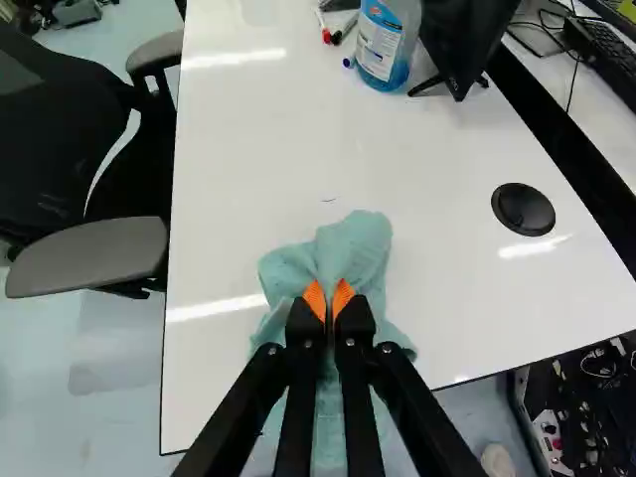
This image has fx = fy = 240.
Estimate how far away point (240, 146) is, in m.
0.378
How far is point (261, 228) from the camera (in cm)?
31.8
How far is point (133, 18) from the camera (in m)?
1.959
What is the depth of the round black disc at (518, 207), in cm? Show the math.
True span ≈ 8.9 cm
Edges: (492, 194), (553, 224)
Apparent span = √((553 − 492)² + (224 − 194)²) = 68 px
Depth = focal length × true span ÷ apparent span = 240 × 8.9 ÷ 68 = 31.4 cm
